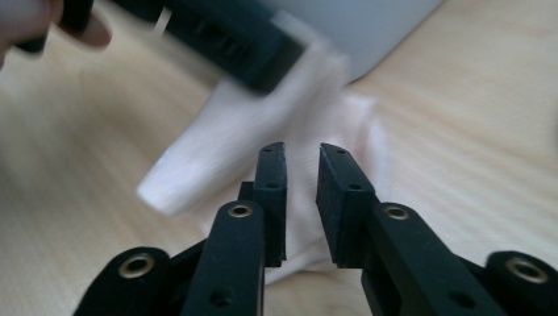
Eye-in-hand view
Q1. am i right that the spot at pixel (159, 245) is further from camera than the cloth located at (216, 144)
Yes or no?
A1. yes

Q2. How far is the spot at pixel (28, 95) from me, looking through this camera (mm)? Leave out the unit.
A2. 193

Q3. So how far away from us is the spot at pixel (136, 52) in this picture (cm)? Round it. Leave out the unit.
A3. 21

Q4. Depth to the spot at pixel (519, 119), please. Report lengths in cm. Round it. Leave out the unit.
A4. 15

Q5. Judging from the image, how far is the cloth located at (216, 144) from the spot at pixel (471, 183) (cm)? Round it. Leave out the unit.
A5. 12

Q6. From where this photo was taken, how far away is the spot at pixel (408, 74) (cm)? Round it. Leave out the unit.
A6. 17

